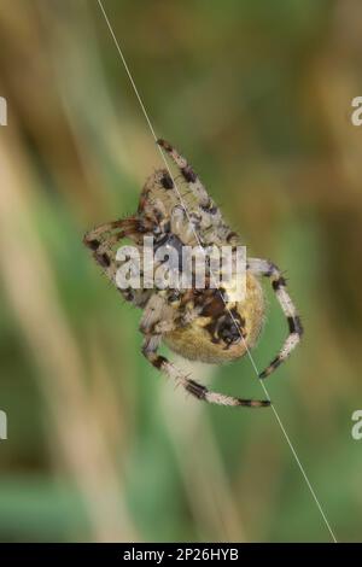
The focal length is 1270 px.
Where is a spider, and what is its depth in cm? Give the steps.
Pixel: (194, 307)
Edge pixels: (144, 186), (257, 405)
Apparent size = sqrt((257 - 144)^2 + (405 - 186)^2) = 246 px
Real size ≈ 2.2 cm
Depth = focal length * real size / apparent size = 1270 * 2.2 / 246 = 11.4 cm
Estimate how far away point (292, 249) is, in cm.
14.6
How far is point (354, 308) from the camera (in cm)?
15.6
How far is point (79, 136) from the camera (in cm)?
14.4
